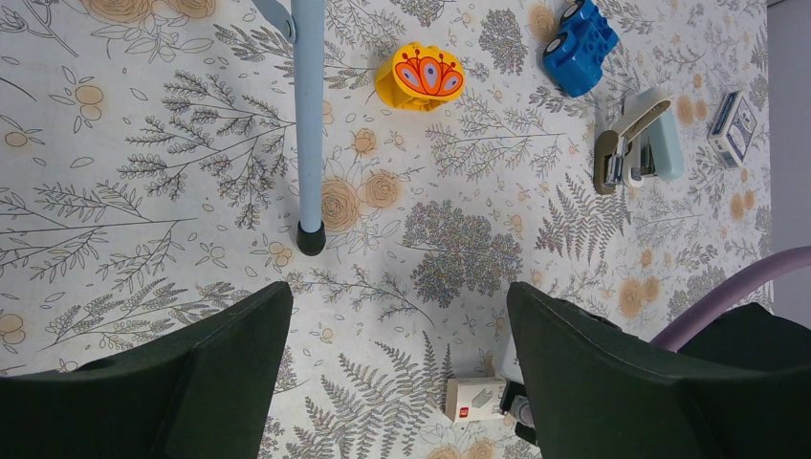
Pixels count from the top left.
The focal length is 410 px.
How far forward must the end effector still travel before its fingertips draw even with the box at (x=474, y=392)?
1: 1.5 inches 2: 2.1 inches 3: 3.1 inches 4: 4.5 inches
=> 1
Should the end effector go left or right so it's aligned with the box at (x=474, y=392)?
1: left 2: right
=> 2
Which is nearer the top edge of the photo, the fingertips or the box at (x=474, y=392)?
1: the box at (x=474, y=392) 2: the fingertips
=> 2
